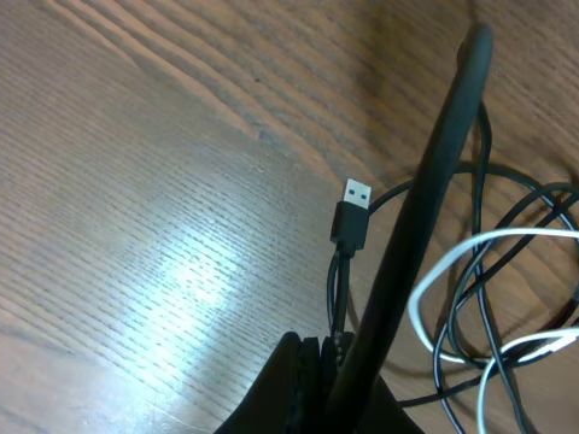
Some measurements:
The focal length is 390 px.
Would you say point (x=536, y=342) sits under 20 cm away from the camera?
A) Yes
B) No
B
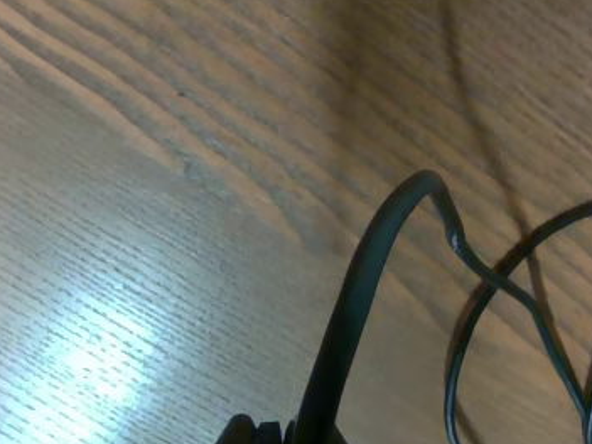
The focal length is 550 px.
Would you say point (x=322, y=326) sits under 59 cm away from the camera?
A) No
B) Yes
B
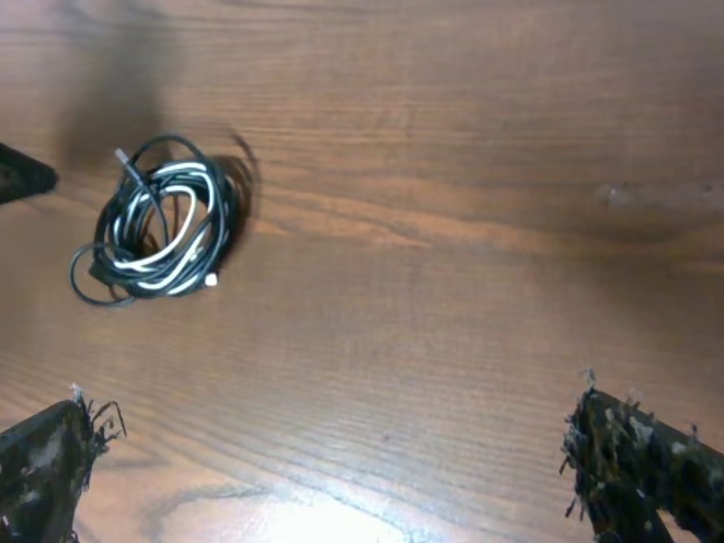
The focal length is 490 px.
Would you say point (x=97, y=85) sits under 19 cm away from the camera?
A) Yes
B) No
B
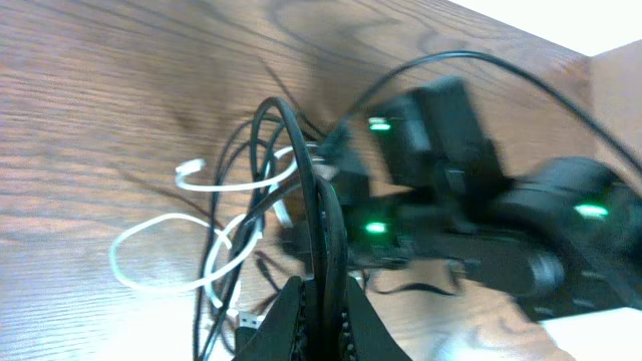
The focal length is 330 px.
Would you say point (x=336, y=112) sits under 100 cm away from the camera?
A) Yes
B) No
A
